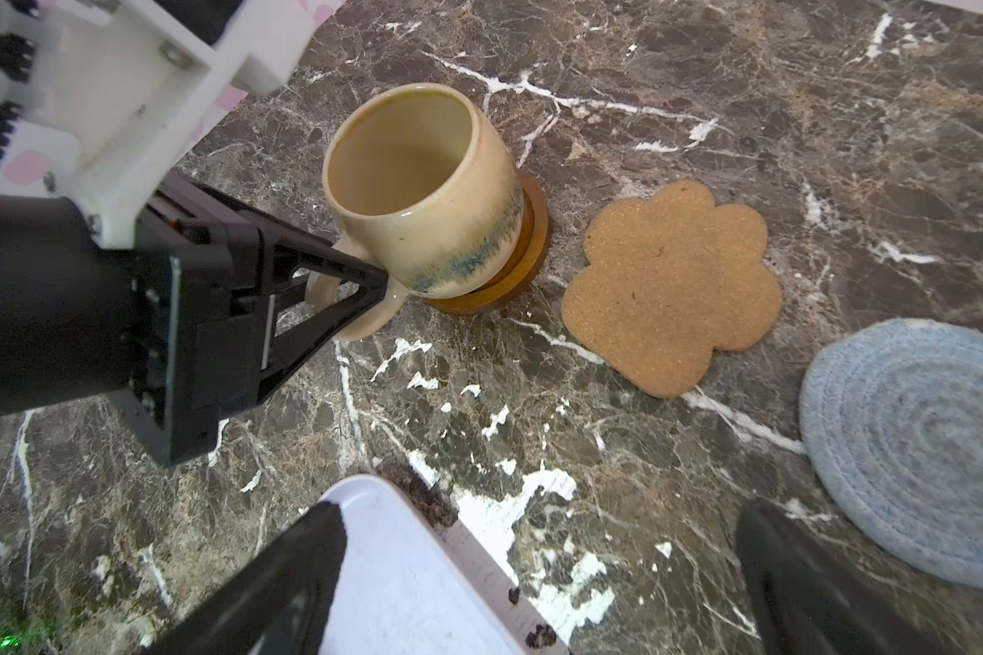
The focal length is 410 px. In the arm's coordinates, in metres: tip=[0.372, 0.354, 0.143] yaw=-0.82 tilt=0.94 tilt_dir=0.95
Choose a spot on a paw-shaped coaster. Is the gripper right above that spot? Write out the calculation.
Paw-shaped coaster: at (671, 288)
Going straight down, the gripper lands at: (600, 508)
Error right in the image ≈ 0.050 m
Error up in the image ≈ 0.106 m
Image right, in the arm's axes = (cos(yaw), sin(yaw)) = (cos(-0.82), sin(-0.82)) = (0.682, -0.731)
Image up, in the arm's axes = (-sin(yaw), cos(yaw)) = (0.731, 0.682)
Move = error right × image right + error up × image up = 0.050 × (0.682, -0.731) + 0.106 × (0.731, 0.682) = (0.112, 0.036) m
Goal = tip + move = (0.372, 0.354) + (0.112, 0.036) = (0.484, 0.390) m
Distance to move = √(0.112² + 0.036²) = 0.118 m
Lined up (within 0.02 m)? 0.118 ≥ 0.02, so no
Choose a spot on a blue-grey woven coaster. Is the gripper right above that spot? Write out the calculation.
Blue-grey woven coaster: at (959, 454)
Going straight down, the gripper lands at: (600, 508)
Error right in the image ≈ 0.159 m
Error up in the image ≈ 0.019 m
Image right, in the arm's axes = (cos(yaw), sin(yaw)) = (cos(-0.82), sin(-0.82)) = (0.682, -0.731)
Image up, in the arm's axes = (-sin(yaw), cos(yaw)) = (0.731, 0.682)
Move = error right × image right + error up × image up = 0.159 × (0.682, -0.731) + 0.019 × (0.731, 0.682) = (0.122, -0.103) m
Goal = tip + move = (0.372, 0.354) + (0.122, -0.103) = (0.494, 0.251) m
Distance to move = √(0.122² + (-0.103)²) = 0.160 m
Lined up (within 0.02 m)? 0.160 ≥ 0.02, so no
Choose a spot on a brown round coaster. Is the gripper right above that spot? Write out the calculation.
Brown round coaster: at (527, 257)
Going straight down, the gripper lands at: (600, 508)
Error right in the image ≈ -0.035 m
Error up in the image ≈ 0.134 m
Image right, in the arm's axes = (cos(yaw), sin(yaw)) = (cos(-0.82), sin(-0.82)) = (0.682, -0.731)
Image up, in the arm's axes = (-sin(yaw), cos(yaw)) = (0.731, 0.682)
Move = error right × image right + error up × image up = -0.035 × (0.682, -0.731) + 0.134 × (0.731, 0.682) = (0.074, 0.117) m
Goal = tip + move = (0.372, 0.354) + (0.074, 0.117) = (0.446, 0.471) m
Distance to move = √(0.074² + 0.117²) = 0.138 m
Lined up (within 0.02 m)? 0.138 ≥ 0.02, so no
